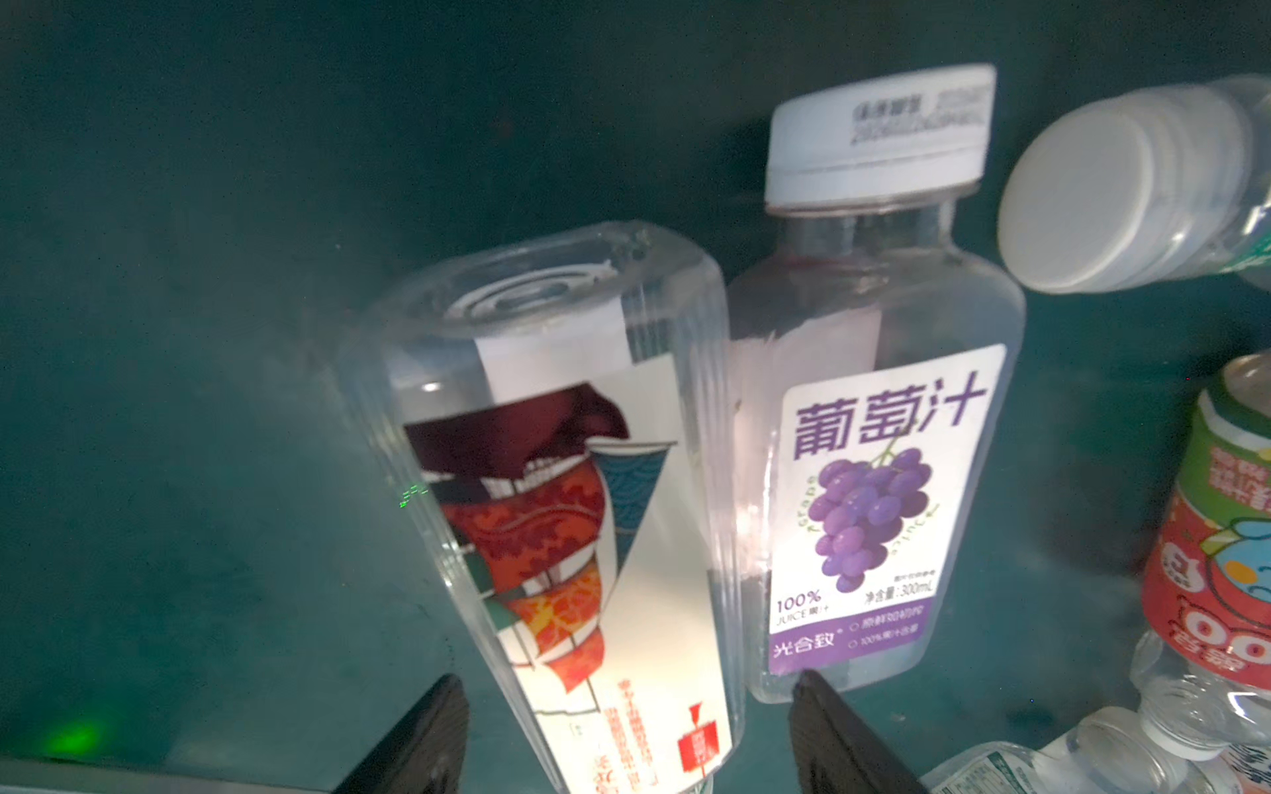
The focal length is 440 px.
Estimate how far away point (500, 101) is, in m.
0.10
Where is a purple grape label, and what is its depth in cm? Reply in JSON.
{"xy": [880, 434], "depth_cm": 10.4}
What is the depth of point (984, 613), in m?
0.22
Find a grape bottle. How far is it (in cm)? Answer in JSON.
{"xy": [876, 323], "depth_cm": 9.4}
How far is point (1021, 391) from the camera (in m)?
0.16
